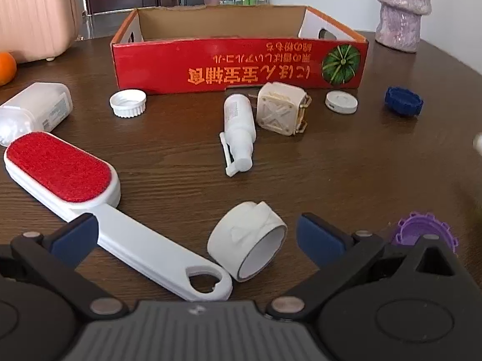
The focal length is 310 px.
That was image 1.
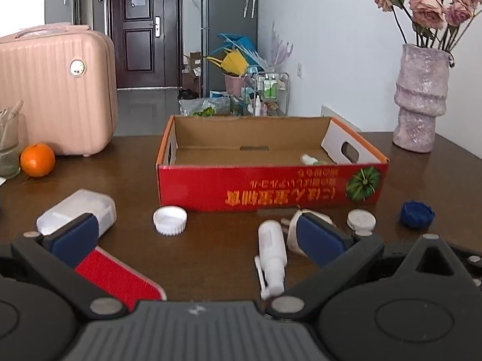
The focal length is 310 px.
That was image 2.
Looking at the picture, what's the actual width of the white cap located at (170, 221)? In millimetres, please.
Roughly 41 mm.

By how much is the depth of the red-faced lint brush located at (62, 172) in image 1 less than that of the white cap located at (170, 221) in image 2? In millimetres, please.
148 mm.

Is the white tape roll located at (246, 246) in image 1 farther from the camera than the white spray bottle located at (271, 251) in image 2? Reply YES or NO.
NO.

